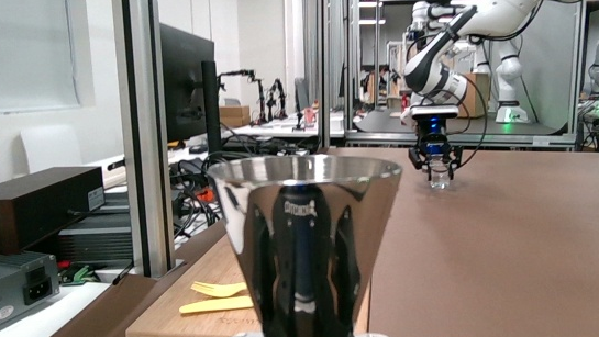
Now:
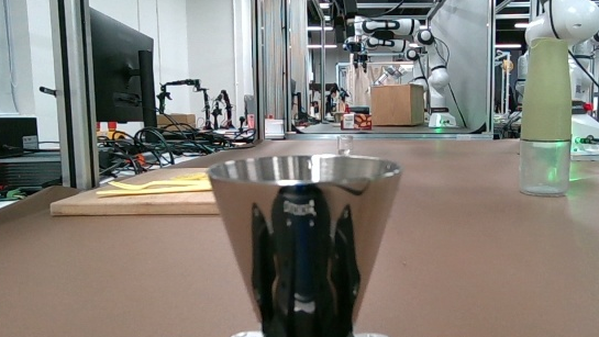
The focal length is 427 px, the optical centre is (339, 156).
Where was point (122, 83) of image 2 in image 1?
[185, 97]
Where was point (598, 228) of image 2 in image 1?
out of view
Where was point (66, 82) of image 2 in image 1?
[137, 152]
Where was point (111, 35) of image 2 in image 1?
[175, 47]
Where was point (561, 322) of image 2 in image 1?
out of view
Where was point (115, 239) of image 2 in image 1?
out of view
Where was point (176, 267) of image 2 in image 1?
out of view
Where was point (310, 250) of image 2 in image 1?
on the gripper
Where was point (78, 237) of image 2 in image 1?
out of view
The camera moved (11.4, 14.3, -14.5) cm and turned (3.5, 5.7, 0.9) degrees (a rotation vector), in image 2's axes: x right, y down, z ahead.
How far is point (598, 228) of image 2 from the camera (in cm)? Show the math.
Match in image 1: out of view, so can't triangulate
Estimated depth ≈ 45.7 cm
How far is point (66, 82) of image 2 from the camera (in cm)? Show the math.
Match in image 1: (137, 152)
Lens distortion: small
Without the rotation = (137, 152) rotated by (-3.5, -5.7, -0.9) degrees = (82, 182)
Shift in y = 182 - 82 = 100 px
Pixels from centre = 182 - 156 = 26 px
Depth = (focal length * move down - pixels from centre * move ahead) / shift = (427 * 14.3 - 26 * (-14.5)) / 100 = (6106.1 - (-377)) / 100 = 6483.1 / 100 = 64.8 cm
